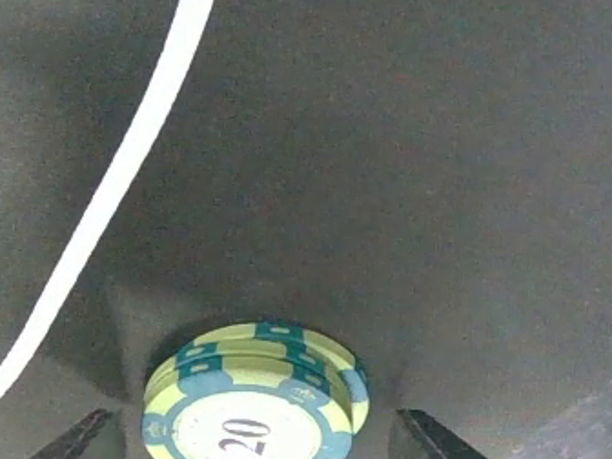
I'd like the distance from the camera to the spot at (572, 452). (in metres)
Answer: Around 0.17 m.
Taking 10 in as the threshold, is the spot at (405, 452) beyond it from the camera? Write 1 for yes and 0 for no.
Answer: 0
